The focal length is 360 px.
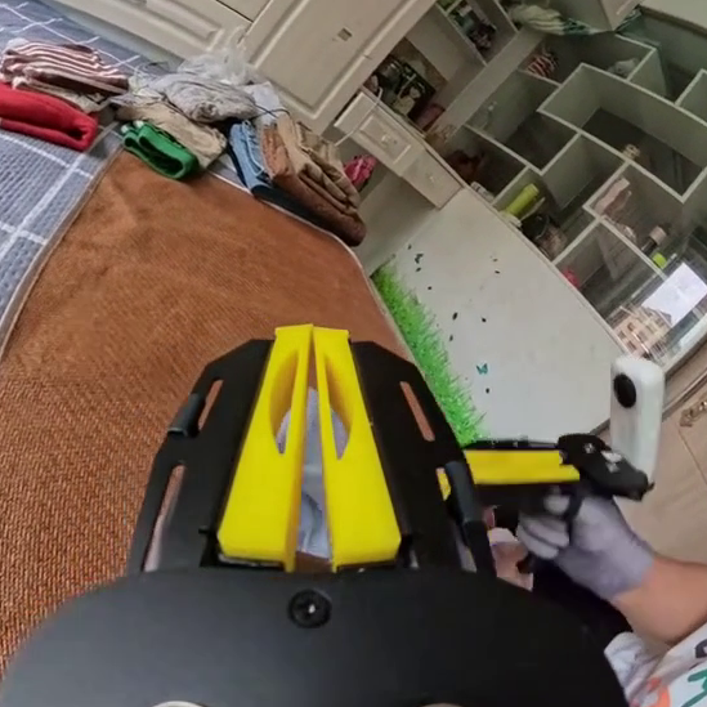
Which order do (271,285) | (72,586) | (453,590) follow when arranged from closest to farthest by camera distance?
(453,590) → (72,586) → (271,285)

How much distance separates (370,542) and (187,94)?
4.927 feet

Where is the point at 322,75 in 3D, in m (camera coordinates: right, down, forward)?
(-0.138, -1.540, 1.647)

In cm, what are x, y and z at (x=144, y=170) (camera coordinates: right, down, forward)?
(-51.9, -45.7, 73.9)

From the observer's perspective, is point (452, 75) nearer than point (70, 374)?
No

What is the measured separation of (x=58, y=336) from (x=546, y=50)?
390.2cm

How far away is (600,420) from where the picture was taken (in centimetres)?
167.7

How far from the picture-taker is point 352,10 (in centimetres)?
139.5

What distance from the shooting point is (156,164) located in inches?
30.51

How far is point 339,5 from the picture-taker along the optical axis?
1.355m

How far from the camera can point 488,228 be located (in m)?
2.407

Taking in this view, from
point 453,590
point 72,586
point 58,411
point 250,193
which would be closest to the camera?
point 453,590

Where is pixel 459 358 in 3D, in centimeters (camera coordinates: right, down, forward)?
(70.8, 3.9, 238.7)

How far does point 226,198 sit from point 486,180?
2.654 metres

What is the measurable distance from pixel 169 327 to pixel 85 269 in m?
0.169

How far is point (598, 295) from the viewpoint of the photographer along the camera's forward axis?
6.430ft

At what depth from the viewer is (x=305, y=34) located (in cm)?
143.4

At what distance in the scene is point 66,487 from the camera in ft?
0.921

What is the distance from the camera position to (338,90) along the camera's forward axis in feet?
5.722

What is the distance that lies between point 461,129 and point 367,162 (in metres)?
1.390

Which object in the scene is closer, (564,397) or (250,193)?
(250,193)

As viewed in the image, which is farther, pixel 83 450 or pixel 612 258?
pixel 612 258

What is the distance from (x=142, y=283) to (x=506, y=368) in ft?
6.774
